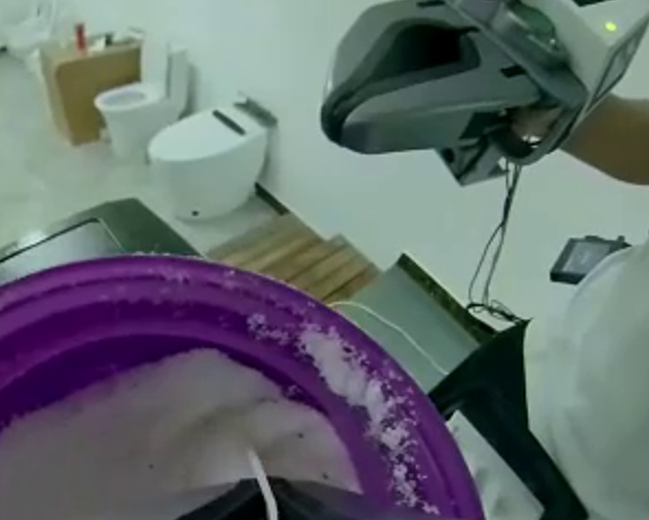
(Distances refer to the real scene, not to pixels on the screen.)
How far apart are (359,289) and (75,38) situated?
8.590 ft

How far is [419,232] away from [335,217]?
0.471 m

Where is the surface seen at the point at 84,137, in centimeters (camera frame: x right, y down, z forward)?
(-172.8, -99.4, 206.0)

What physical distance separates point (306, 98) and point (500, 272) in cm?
120.0

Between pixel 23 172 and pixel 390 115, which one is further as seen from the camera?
pixel 23 172

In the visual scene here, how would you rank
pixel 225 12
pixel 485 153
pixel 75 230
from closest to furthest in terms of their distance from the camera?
pixel 485 153, pixel 75 230, pixel 225 12

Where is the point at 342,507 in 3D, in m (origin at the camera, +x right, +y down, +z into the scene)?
(0.008, 0.067, 0.077)

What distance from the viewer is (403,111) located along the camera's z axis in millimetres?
140

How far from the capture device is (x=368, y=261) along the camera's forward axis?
5.838 ft

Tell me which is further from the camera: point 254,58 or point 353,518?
point 254,58

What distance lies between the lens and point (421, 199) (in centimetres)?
149.1

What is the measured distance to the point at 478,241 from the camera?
1.394m

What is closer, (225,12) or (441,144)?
(441,144)

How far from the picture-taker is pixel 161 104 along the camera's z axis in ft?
6.476

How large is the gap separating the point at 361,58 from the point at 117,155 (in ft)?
8.231

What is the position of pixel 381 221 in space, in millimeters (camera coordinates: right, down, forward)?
(279, -189, 1660)

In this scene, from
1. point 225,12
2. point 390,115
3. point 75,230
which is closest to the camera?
point 390,115

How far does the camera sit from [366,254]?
179.3 centimetres

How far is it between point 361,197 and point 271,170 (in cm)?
62.6

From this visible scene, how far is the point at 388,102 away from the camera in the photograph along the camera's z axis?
0.140 m

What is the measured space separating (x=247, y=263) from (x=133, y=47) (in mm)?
1804

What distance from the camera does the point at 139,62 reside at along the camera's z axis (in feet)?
6.659

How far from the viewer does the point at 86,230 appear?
0.275 m
